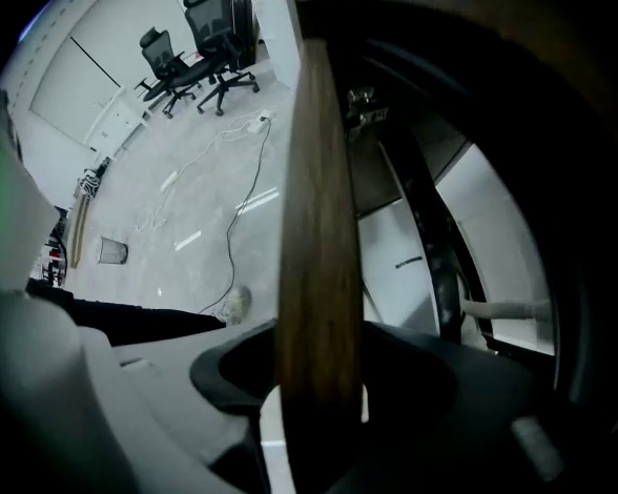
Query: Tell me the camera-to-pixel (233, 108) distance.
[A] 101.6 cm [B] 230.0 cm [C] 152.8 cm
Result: [A]
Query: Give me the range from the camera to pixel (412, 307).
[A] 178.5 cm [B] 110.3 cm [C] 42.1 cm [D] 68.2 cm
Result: [C]
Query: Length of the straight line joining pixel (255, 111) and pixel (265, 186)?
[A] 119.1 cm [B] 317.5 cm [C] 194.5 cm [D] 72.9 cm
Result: [D]
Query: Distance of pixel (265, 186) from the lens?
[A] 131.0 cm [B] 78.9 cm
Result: [B]
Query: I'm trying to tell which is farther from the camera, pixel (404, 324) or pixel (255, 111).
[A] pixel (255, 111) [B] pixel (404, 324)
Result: [A]
